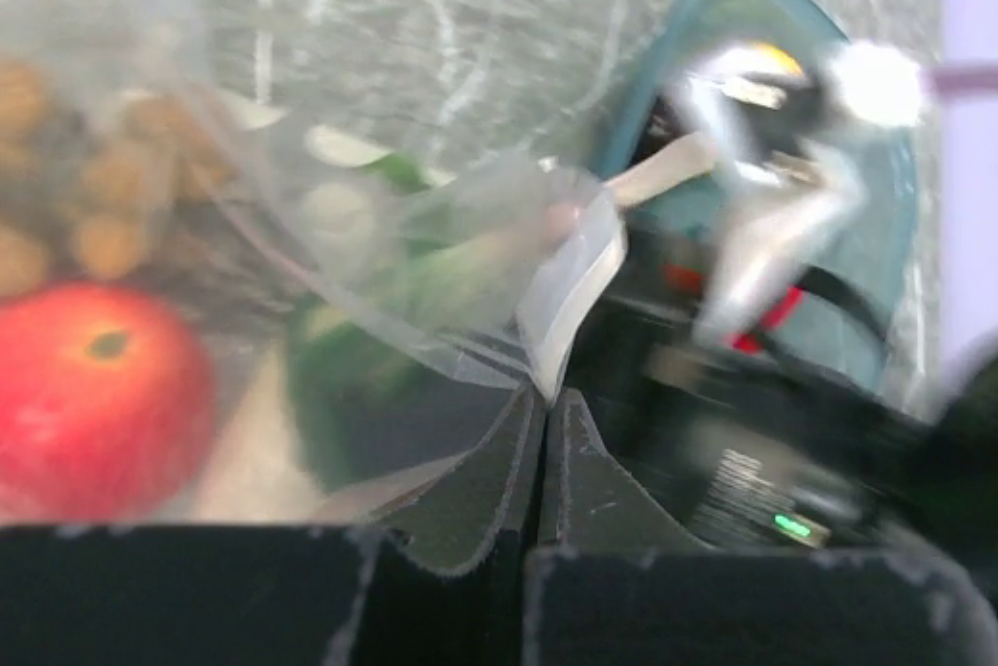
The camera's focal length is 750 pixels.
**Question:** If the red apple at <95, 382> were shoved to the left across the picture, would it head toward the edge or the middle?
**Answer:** the edge

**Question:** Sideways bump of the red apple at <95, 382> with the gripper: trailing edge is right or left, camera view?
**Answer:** right

